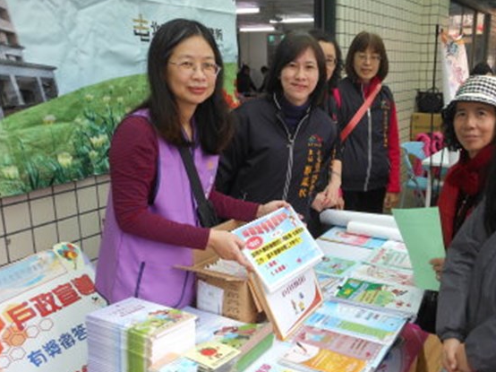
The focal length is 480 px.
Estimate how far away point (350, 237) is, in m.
2.426
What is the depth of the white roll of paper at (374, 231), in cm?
244.1
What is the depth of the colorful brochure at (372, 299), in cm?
178.5
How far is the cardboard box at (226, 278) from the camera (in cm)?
149.3
